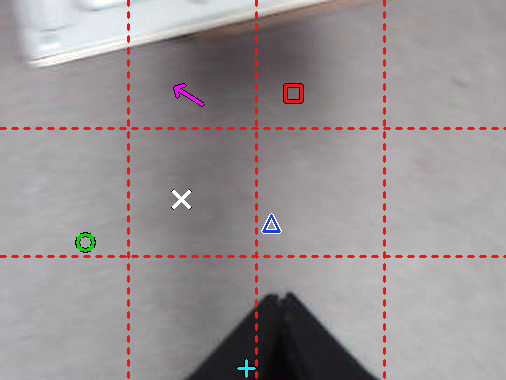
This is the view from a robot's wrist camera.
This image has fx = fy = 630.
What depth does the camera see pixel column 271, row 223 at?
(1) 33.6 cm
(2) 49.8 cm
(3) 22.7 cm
1
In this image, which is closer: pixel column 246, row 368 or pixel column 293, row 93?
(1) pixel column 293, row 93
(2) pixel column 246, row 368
2
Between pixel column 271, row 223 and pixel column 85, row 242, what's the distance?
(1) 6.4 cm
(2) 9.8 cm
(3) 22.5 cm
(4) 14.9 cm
2
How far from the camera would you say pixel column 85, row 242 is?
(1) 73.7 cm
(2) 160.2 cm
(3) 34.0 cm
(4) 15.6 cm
3
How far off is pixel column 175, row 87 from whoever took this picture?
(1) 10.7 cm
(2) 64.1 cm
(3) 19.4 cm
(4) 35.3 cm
4
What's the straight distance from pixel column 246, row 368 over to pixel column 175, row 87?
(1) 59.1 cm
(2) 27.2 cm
2
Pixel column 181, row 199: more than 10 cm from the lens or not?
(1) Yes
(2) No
1
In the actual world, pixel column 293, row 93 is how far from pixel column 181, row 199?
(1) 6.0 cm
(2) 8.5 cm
2
